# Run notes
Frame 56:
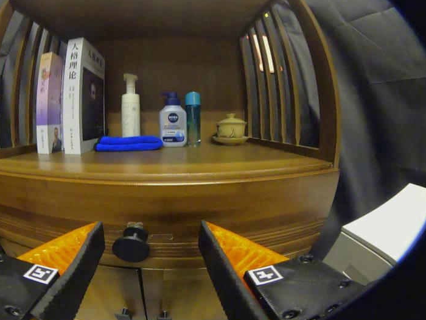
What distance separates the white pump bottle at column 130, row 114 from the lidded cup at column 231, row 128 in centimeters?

23.7 centimeters

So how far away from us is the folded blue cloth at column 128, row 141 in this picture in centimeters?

36.2 centimeters

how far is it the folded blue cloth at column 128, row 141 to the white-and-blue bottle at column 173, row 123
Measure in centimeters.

11.1 centimeters

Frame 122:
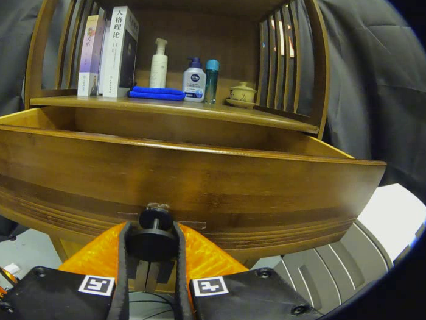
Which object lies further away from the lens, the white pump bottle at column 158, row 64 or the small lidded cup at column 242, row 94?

the small lidded cup

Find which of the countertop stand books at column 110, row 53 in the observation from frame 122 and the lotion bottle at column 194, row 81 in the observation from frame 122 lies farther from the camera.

the lotion bottle

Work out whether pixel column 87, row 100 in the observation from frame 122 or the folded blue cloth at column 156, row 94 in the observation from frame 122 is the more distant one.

the folded blue cloth at column 156, row 94 in the observation from frame 122

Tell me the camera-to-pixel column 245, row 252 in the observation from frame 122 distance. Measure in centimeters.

17.6 centimeters

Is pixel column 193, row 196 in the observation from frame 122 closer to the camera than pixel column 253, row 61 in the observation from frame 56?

yes

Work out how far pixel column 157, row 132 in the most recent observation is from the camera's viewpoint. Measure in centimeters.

40.8 centimeters

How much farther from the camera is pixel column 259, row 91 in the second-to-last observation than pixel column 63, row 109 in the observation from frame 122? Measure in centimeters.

16.0 centimeters

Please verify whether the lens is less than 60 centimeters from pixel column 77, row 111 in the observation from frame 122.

yes

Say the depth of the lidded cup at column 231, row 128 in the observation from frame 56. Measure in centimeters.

46.9 centimeters

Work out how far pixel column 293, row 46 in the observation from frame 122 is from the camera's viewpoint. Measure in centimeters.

37.7 centimeters

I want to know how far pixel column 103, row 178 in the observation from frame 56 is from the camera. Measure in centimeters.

18.5 centimeters

